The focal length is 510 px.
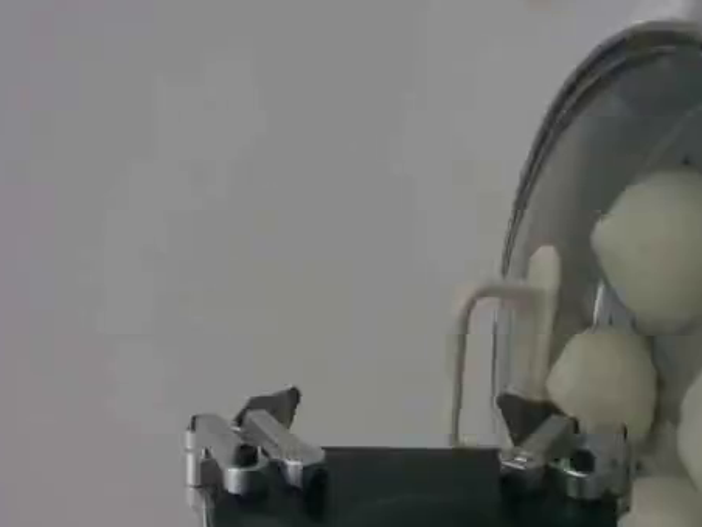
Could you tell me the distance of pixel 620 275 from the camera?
0.846 feet

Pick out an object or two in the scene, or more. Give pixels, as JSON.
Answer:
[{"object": "handle", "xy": [544, 299]}]

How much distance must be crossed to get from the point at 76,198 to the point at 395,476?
0.56 meters

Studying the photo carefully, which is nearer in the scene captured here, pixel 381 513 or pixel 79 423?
pixel 381 513

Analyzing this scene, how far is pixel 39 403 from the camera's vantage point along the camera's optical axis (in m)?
0.57

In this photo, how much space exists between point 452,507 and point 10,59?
66.9 centimetres

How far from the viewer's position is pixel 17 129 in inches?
22.68

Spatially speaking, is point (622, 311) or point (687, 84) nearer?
point (687, 84)

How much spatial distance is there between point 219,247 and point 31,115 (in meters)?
0.25

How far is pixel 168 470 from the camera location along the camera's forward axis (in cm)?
56.7

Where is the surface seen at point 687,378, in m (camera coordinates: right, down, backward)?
(0.184, 0.063, -0.269)

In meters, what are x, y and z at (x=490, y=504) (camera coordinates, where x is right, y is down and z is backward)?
(0.031, 0.054, -0.113)

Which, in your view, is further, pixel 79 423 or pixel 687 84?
pixel 79 423

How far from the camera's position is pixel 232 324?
56.9 centimetres

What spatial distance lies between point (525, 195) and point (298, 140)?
12.01 inches

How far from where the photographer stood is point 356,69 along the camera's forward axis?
1.867ft

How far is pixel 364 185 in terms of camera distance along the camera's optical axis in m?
0.57

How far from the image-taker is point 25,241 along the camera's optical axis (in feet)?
1.88
